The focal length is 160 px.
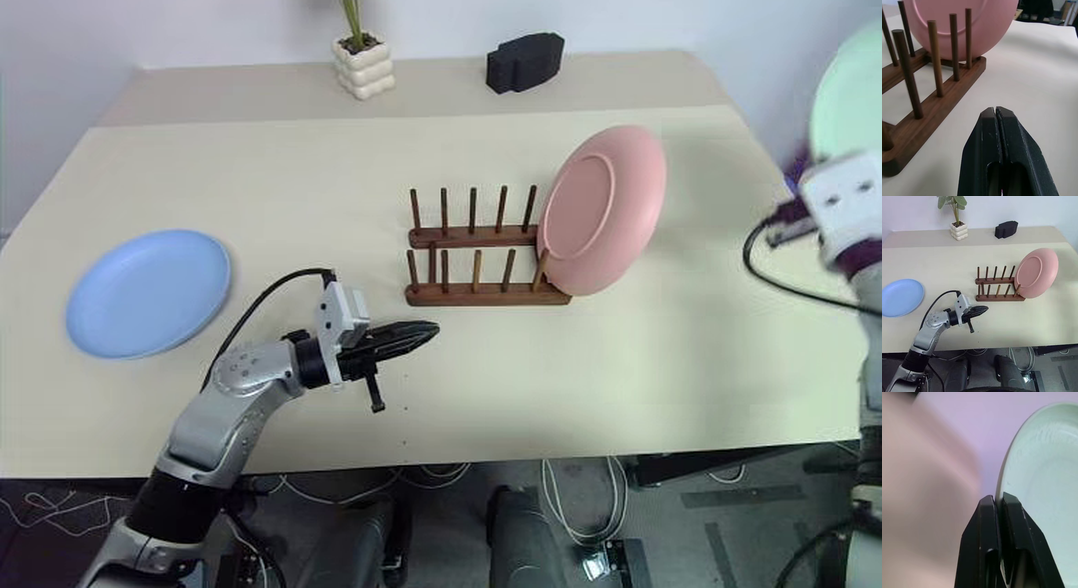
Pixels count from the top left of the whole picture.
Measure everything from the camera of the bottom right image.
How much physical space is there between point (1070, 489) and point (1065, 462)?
0.085ft

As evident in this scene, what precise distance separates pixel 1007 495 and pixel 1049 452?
0.08m

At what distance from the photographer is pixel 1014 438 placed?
110mm

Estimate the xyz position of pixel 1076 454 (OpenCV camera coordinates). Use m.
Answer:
(0.096, -0.035, 0.159)

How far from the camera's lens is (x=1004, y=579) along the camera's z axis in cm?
6.8

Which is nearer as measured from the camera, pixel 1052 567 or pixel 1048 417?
pixel 1052 567

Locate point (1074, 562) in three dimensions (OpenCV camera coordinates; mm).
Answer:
(80, 61, 134)

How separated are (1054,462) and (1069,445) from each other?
3.1 centimetres

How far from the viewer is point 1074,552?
13.6 cm

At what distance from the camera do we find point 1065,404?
134 mm

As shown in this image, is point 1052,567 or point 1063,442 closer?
point 1052,567

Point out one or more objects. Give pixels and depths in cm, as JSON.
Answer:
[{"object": "green plate", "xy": [1060, 497], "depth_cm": 13.8}]

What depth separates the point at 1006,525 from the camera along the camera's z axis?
0.07 metres

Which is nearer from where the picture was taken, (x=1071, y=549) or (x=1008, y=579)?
(x=1008, y=579)

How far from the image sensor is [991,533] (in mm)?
64

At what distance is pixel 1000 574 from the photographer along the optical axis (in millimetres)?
62

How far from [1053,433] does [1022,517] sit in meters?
0.11

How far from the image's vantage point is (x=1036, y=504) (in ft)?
0.41
